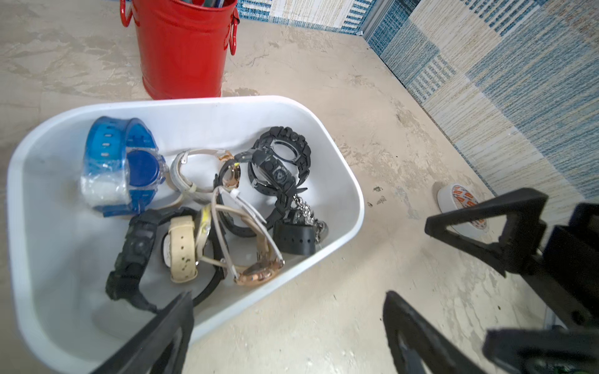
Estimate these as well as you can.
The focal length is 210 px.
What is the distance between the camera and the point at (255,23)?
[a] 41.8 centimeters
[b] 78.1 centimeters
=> a
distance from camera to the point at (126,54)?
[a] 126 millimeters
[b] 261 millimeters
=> b
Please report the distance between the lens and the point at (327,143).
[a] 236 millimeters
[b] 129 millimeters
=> a
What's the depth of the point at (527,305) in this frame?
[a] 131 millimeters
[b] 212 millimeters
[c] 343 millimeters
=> c
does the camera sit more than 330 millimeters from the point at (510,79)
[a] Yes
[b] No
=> a
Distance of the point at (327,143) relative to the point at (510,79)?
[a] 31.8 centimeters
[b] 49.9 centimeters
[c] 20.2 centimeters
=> b
